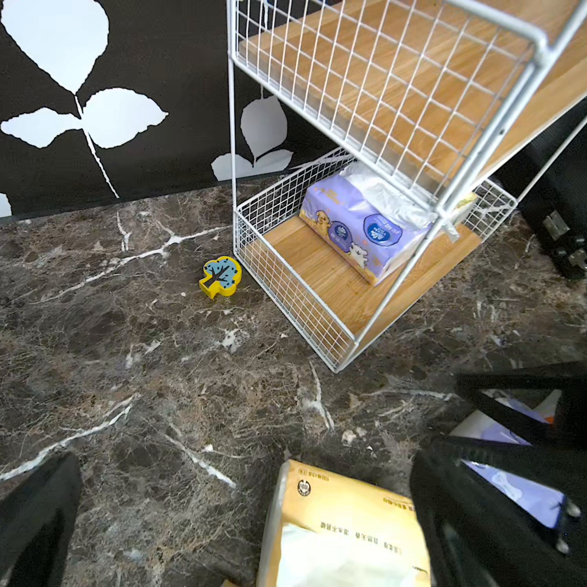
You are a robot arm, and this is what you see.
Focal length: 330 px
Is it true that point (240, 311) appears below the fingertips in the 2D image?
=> No.
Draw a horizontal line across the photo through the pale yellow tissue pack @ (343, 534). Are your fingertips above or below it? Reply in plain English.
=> In the photo, the fingertips are above the pale yellow tissue pack @ (343, 534).
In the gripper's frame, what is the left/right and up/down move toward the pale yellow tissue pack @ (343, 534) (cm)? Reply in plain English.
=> To line the gripper up with the pale yellow tissue pack @ (343, 534) in its own frame, it should move 7.0 cm to the right and 18.6 cm down.
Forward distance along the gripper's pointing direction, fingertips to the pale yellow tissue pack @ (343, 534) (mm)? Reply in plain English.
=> In the gripper's forward direction, the gap from the tips to the pale yellow tissue pack @ (343, 534) measures 82 mm.
